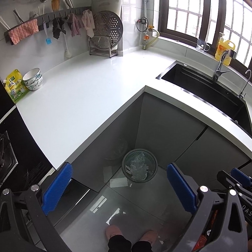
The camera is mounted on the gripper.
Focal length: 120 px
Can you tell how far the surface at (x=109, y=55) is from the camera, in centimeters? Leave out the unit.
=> 72.3
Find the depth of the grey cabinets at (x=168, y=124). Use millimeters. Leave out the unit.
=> 616
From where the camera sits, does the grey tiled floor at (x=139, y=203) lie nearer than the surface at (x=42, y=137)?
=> No.
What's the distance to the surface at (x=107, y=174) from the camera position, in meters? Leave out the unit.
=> 0.787
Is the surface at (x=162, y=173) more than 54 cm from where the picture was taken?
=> Yes.
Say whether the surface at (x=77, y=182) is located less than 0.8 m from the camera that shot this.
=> Yes.
